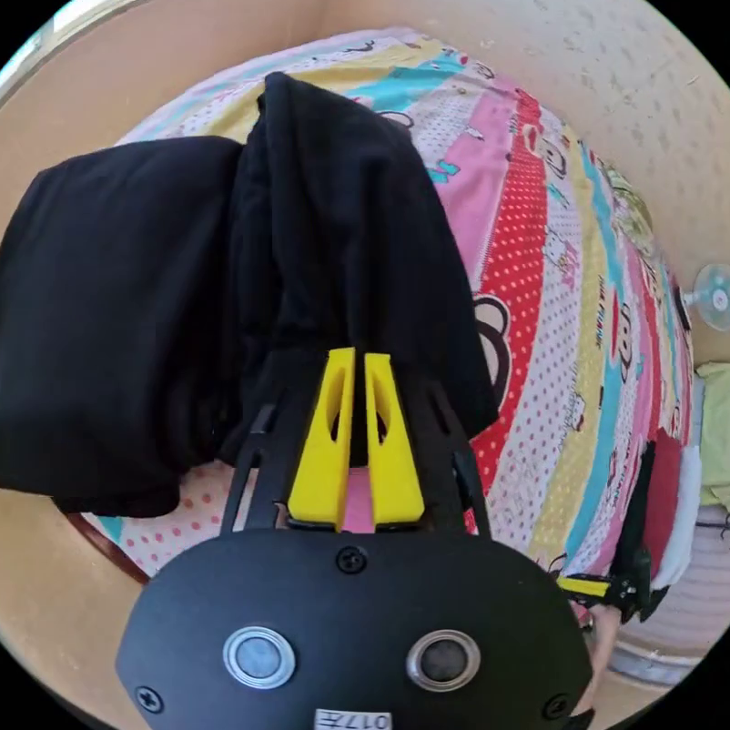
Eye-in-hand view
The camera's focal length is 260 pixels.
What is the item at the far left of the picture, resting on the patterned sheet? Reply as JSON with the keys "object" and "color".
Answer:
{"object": "folded cloth", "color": "black"}
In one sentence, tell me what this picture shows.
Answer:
A black gripper with yellow fingertips is positioned at some folded black fabric lying on a colorful striped cartoon-print sheet.
The surface at (540, 558) is how far from the striped cartoon-print bedsheet near (551, 315)? Tell me briefly.
Answer:
roughly 35.8 centimeters
Which would the camera see as farther away: the surface at (540, 558) or the surface at (297, 547)? Tell me briefly.
Answer:
Farther: the surface at (540, 558)
How far from the camera would you say the striped cartoon-print bedsheet near (551, 315) is? Tell me briefly.
Answer:
31.5 centimeters, roughly.
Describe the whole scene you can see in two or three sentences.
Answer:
My wide-angle view shows a bed-like surface covered in a sheet with pink, red, yellow, blue and white stripes and cartoon characters, with beige walls around it. Dark folded cloth lies near my yellow-tipped gripper. Off to the right are a second yellow-tipped gripper, some black, red and white fabric, a small fan-like object and a piece of pale green cloth.
